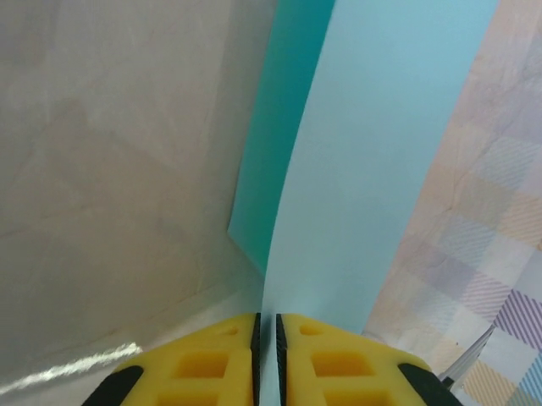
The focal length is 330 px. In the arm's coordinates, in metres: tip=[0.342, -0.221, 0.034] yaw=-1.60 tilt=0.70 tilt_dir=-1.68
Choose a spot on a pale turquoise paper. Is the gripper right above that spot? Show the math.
Pale turquoise paper: at (395, 57)
Going straight down, the gripper lands at: (237, 299)
Gap right in the image: about 0.059 m
Gap up in the image: about 0.066 m
Image right, in the arm's axes = (cos(yaw), sin(yaw)) = (cos(-1.60), sin(-1.60)) = (-0.029, -1.000)
Image up, in the arm's axes = (-sin(yaw), cos(yaw)) = (1.000, -0.029)
Move = gap right * image right + gap up * image up = 0.059 * (-0.029, -1.000) + 0.066 * (1.000, -0.029) = (0.064, -0.061) m
Goal = tip + move = (0.342, -0.221) + (0.064, -0.061) = (0.406, -0.282) m
Length of the move = sqrt(0.064^2 + (-0.061)^2) = 0.088 m
Lined up (within 0.02 m)? 0.088 >= 0.02, so no
